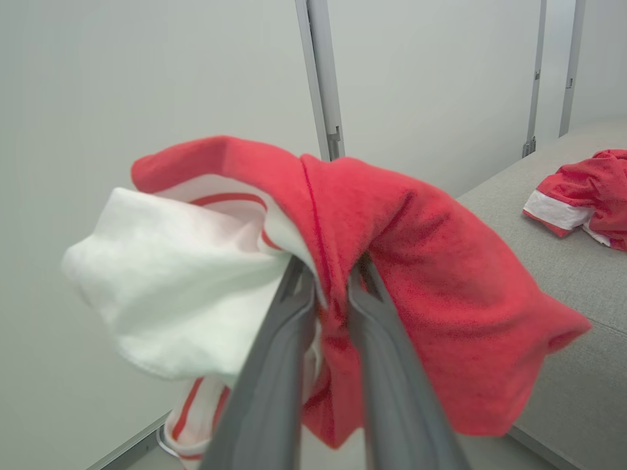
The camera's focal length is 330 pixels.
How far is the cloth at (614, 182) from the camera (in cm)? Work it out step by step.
Physical size ~ 12.5 cm
Endpoints: (601, 242), (622, 149)
Apparent size = sqrt((622 - 601)**2 + (242 - 149)**2) = 95 px
Depth = focal length * physical size / apparent size = 330 * 12.5 / 95 = 43.4 cm
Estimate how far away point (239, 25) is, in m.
0.55
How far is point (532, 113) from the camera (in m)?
1.46
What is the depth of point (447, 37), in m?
0.92
